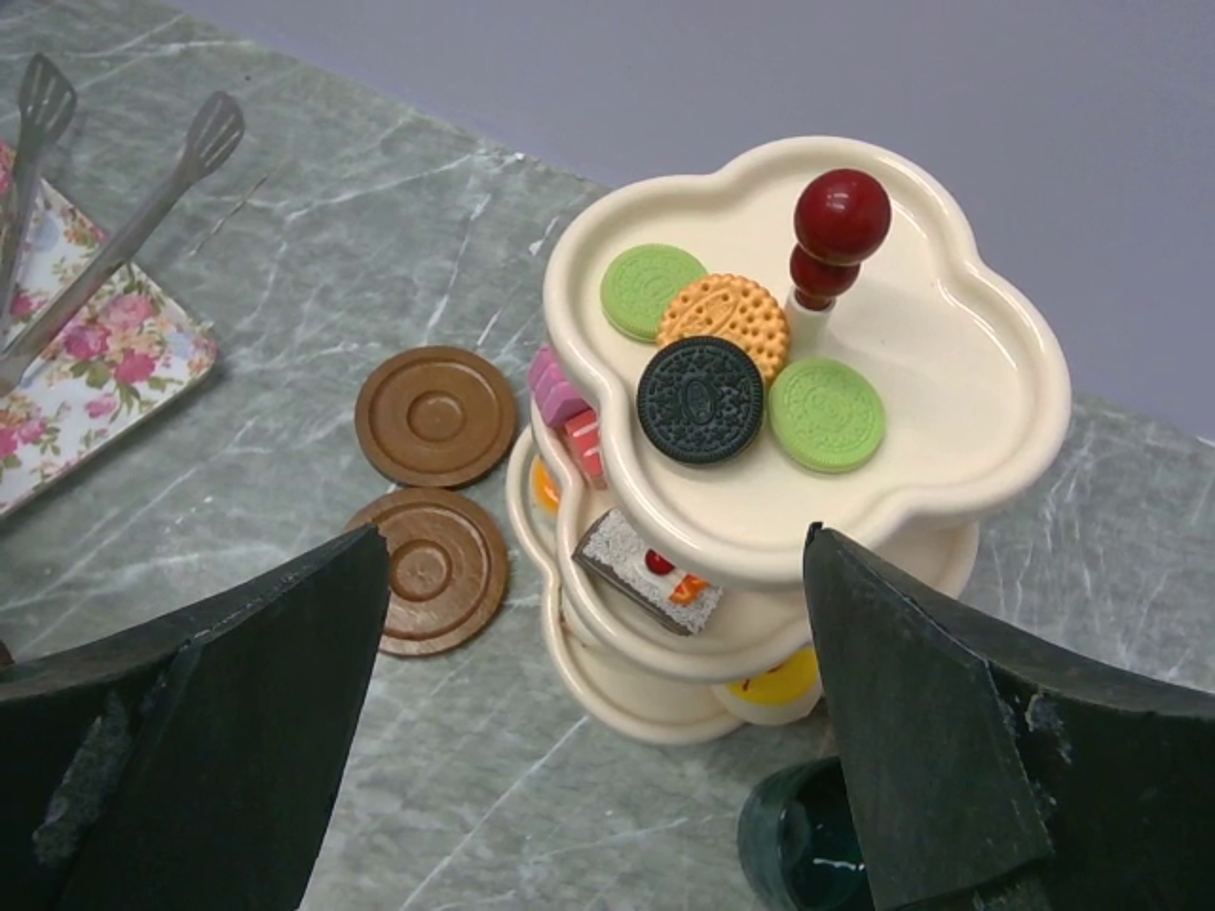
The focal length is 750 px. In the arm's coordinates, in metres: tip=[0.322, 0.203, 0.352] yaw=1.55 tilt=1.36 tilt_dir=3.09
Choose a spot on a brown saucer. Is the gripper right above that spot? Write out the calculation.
Brown saucer: at (437, 416)
Spot straight below the gripper: (546, 741)
Offset right in the image ≈ -0.086 m
Offset up in the image ≈ 0.208 m
Image right, in the arm's axes = (cos(yaw), sin(yaw)) = (cos(1.55), sin(1.55)) = (0.021, 1.000)
Image up, in the arm's axes = (-sin(yaw), cos(yaw)) = (-1.000, 0.021)
Move = offset right × image right + offset up × image up = -0.086 × (0.021, 1.000) + 0.208 × (-1.000, 0.021) = (-0.210, -0.082) m
Target = tip + move = (0.322, 0.203) + (-0.210, -0.082) = (0.112, 0.121) m
Distance to move = √((-0.210)² + (-0.082)²) = 0.225 m
Lined up (within 0.02 m)? 0.225 ≥ 0.02, so no
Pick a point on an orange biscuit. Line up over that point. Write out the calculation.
Orange biscuit: at (731, 308)
Spot straight below the gripper: (546, 741)
Offset right in the image ≈ 0.054 m
Offset up in the image ≈ 0.119 m
Image right, in the arm's axes = (cos(yaw), sin(yaw)) = (cos(1.55), sin(1.55)) = (0.021, 1.000)
Image up, in the arm's axes = (-sin(yaw), cos(yaw)) = (-1.000, 0.021)
Move = offset right × image right + offset up × image up = 0.054 × (0.021, 1.000) + 0.119 × (-1.000, 0.021) = (-0.118, 0.056) m
Target = tip + move = (0.322, 0.203) + (-0.118, 0.056) = (0.204, 0.259) m
Distance to move = √((-0.118)² + 0.056²) = 0.131 m
Lined up before moving (within 0.02 m)? 0.131 ≥ 0.02, so no
